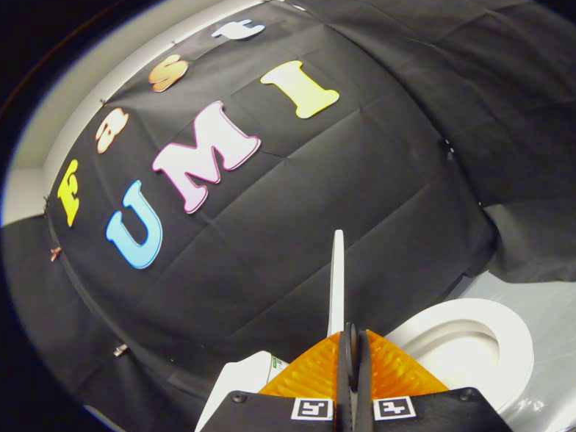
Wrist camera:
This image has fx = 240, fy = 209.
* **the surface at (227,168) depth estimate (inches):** 29.5
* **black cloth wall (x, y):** (333,187)
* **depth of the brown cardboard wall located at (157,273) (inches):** Can't see any brown cardboard wall.
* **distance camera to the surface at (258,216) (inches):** 28.9
